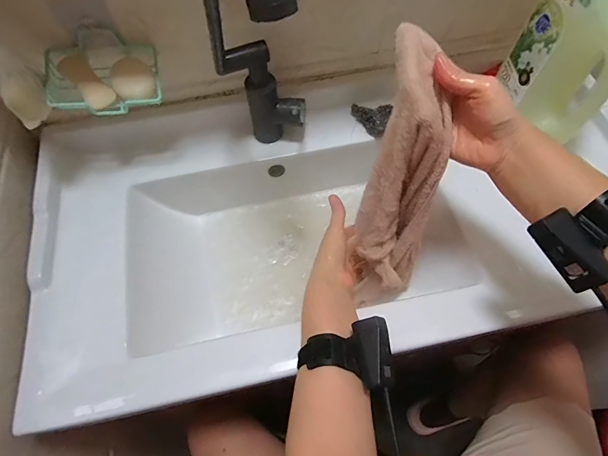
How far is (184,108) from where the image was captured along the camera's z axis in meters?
0.611

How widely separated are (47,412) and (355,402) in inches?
13.43

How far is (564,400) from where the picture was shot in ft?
1.832

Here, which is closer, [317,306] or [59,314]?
[317,306]

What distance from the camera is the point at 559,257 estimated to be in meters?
0.295

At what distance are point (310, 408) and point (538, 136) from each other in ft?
1.100

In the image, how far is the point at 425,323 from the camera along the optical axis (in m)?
0.449

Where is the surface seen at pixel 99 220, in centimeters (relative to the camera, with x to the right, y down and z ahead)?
(-31.0, -0.9, 54.2)

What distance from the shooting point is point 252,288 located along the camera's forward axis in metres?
0.597

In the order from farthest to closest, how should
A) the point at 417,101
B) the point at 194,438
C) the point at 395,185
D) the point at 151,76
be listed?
the point at 194,438 → the point at 151,76 → the point at 395,185 → the point at 417,101

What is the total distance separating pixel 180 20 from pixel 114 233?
0.323 metres

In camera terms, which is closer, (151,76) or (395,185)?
(395,185)

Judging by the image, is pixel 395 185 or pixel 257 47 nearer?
pixel 395 185

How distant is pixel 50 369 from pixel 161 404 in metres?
0.142

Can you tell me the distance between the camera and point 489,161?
0.361m

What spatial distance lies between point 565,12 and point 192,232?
0.614m

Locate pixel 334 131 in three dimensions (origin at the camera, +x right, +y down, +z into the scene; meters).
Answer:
(0.054, -0.167, 0.636)

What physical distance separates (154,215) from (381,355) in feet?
1.445

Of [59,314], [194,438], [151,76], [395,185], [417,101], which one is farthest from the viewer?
[194,438]

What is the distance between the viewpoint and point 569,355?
64.2 centimetres

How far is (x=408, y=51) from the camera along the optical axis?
0.355 m

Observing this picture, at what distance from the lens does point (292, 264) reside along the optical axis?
0.630m

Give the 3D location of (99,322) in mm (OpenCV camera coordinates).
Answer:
(-269, 126, 461)
